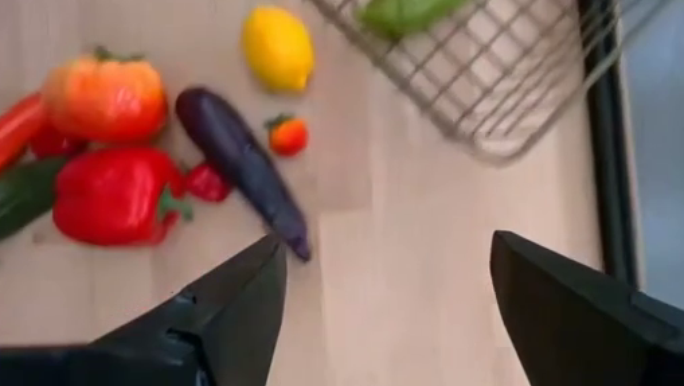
Query: What's the camera's distance to the spot at x=464, y=187? (in mm)
Result: 377
Query: depth from camera for the spot at x=262, y=367
(in mm)
Result: 89
Query: Quick one: depth of the spot at x=641, y=272? (in mm)
Result: 372
